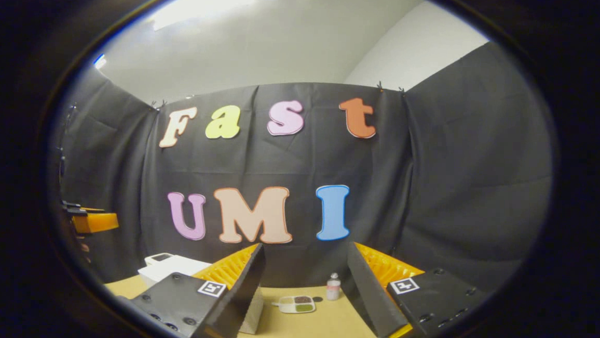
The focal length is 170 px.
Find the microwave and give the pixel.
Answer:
(172, 267)

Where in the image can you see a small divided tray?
(295, 303)

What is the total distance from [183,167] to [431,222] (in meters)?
1.324

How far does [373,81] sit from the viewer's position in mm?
1332

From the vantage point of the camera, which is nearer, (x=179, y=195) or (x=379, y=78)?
(x=179, y=195)

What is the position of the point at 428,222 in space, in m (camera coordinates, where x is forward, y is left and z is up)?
(0.597, -0.629, -0.290)

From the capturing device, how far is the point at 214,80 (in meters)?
1.716

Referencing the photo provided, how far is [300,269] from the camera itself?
71.9cm

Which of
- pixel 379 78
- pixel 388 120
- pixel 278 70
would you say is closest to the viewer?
pixel 388 120

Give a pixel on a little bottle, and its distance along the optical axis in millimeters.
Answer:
(332, 287), 556 millimeters

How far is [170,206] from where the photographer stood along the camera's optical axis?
0.709 m

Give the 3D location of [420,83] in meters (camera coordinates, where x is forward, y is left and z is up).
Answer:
(0.690, -0.728, 0.602)

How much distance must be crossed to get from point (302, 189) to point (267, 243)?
35.4 cm

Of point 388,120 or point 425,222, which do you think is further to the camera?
point 388,120

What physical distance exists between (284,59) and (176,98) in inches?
69.18

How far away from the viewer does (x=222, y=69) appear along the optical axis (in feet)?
5.068

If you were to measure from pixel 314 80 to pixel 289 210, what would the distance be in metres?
2.096

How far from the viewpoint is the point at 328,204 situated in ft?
2.616

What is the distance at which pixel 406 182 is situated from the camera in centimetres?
80.2

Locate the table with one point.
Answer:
(315, 332)

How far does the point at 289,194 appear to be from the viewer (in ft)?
2.603
